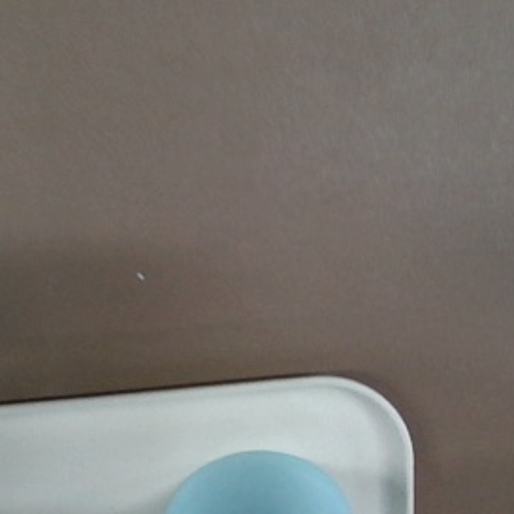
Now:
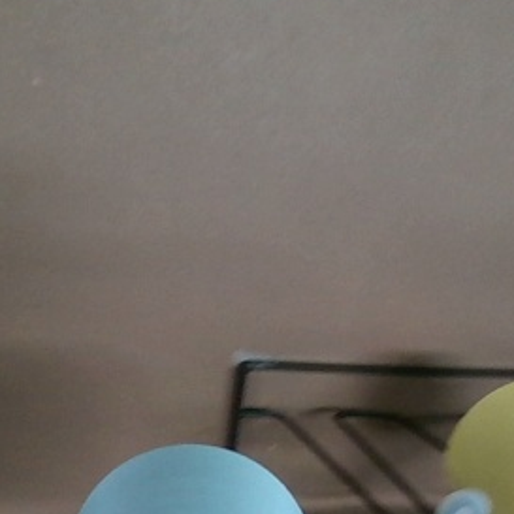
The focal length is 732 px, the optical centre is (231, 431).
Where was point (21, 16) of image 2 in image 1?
out of view
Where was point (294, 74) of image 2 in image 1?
out of view
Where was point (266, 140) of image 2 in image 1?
out of view
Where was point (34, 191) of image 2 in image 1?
out of view
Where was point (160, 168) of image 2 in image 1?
out of view
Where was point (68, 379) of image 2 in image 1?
out of view
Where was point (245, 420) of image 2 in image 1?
out of view
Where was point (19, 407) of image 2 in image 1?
out of view
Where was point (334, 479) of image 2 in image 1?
out of view
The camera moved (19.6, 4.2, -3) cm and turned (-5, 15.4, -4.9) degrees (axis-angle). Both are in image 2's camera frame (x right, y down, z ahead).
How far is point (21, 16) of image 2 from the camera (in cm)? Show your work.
In image 1: out of view, so can't triangulate
Estimated depth ≈ 30.1 cm
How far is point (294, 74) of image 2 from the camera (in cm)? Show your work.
In image 1: out of view, so can't triangulate
Estimated depth ≈ 34.0 cm
